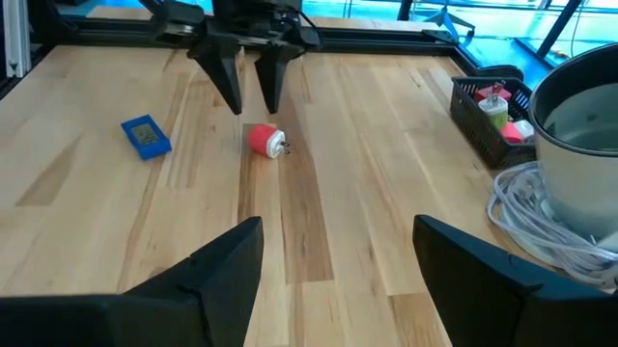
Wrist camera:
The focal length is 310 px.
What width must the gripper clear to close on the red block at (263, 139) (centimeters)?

Somewhere near 4.8 cm.

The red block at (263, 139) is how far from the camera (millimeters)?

Approximately 363 mm.

